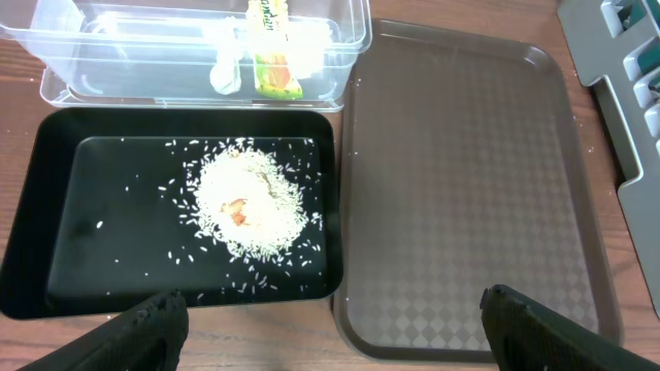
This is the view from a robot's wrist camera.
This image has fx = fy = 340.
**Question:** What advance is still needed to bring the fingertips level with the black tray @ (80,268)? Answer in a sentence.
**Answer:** For the fingertips to be even with the black tray @ (80,268), the arm must advance 16.3 cm.

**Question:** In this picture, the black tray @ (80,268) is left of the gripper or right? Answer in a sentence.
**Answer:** From the hand's current position, the black tray @ (80,268) is to the left.

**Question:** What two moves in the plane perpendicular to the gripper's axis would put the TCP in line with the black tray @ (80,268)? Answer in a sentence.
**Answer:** The in-plane displacement from the gripper axis to the black tray @ (80,268) amounts to 22.6 cm left and 12.5 cm down.

